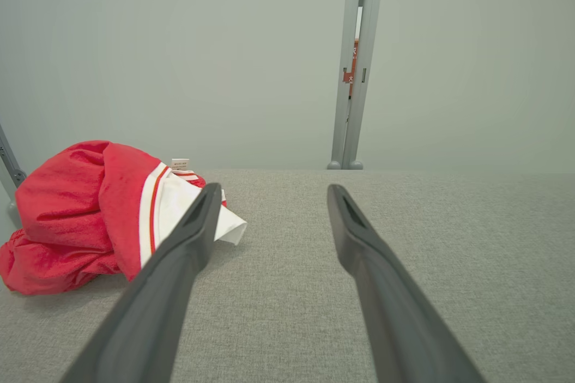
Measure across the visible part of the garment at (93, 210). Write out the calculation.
Physical size ≈ 16.4 cm
Edges: (33, 294), (138, 149)
Size in pixels = sqrt((138 - 33)^2 + (294 - 149)^2) = 179 px
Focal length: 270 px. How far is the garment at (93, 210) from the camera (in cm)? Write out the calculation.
Distance = focal length * physical size / size in pixels = 270 * 16.4 / 179 = 24.7 cm
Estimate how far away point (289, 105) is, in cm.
72.3
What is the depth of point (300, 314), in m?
0.223
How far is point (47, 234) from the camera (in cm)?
22.1
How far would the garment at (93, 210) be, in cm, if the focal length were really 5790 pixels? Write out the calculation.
Distance = focal length * physical size / size in pixels = 5790 * 16.4 / 179 = 530.5 cm
